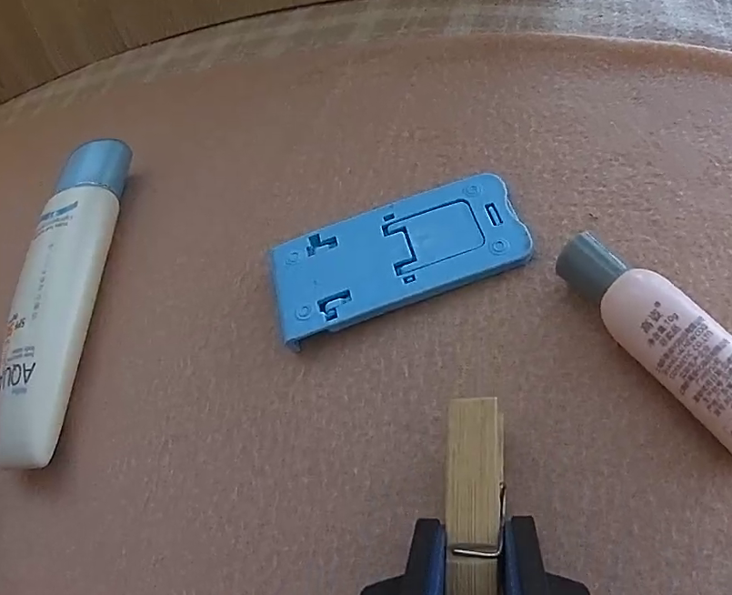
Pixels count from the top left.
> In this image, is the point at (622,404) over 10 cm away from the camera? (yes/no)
yes
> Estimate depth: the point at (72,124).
33.2 cm
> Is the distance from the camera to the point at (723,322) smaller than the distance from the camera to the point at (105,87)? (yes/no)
yes
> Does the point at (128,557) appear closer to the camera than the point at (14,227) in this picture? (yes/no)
yes
